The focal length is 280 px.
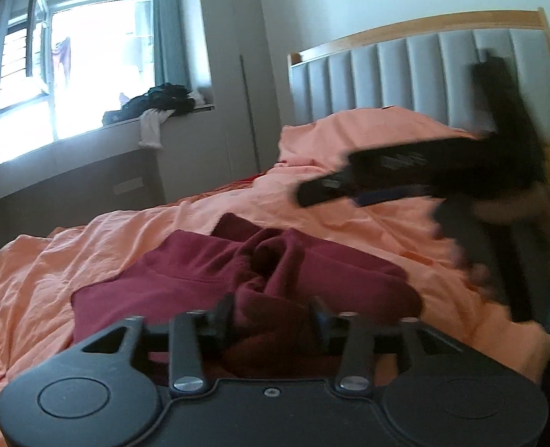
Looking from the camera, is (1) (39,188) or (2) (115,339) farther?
(1) (39,188)

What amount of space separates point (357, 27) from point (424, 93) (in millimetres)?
729

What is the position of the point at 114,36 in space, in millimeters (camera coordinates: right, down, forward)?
(-1546, -1842, 1971)

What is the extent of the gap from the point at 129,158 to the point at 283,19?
5.323 ft

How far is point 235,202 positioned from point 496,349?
51.4cm

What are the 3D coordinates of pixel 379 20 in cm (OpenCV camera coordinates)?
(57.7, -113.8, 119.5)

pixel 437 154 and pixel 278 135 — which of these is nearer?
pixel 437 154

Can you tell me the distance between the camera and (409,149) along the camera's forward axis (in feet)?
0.424

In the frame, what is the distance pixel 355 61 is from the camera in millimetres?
1187

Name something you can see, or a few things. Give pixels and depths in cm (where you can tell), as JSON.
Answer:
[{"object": "dark red garment", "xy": [209, 276]}, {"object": "grey padded headboard", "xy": [402, 68], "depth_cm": 100.8}, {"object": "orange bedsheet", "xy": [42, 276], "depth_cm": 38.7}, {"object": "window desk", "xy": [80, 155]}, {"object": "orange pillow", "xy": [345, 139], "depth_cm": 74.9}, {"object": "wardrobe", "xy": [231, 68], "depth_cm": 185.1}]

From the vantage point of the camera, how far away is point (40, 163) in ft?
4.036

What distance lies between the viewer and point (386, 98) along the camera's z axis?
112.3 cm

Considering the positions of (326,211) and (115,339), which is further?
(326,211)

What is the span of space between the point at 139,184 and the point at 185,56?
3.767ft

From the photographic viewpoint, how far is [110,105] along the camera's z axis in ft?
6.873

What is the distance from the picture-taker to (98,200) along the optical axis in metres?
1.916

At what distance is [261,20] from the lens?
188.2 cm

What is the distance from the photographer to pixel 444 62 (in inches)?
33.23
